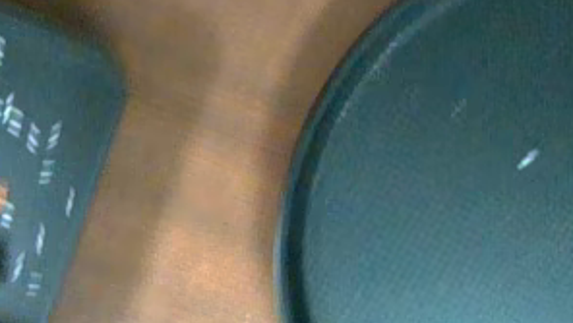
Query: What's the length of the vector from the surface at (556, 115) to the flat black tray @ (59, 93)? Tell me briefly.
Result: 27.2 cm or so.
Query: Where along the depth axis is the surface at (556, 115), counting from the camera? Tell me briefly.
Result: It's about 34.6 cm away.
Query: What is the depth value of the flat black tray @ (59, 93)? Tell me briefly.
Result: Roughly 34.2 cm.
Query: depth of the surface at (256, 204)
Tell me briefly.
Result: The surface at (256, 204) sits about 35.2 cm away.
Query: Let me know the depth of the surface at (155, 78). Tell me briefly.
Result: About 34.5 cm from the camera.
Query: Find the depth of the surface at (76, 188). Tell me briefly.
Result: I'd estimate 34.7 cm.
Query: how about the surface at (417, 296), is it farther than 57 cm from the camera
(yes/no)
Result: no
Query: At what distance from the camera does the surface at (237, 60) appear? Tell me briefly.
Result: That's 34.5 cm.
